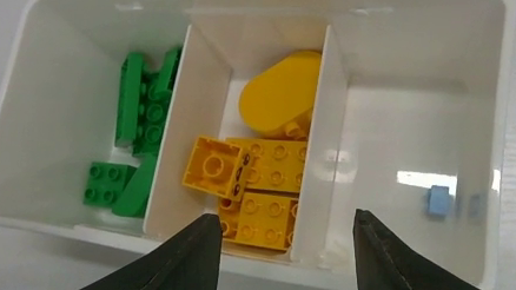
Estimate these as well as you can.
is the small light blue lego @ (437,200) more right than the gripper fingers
Yes.
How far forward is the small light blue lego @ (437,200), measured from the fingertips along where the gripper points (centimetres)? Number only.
6.9
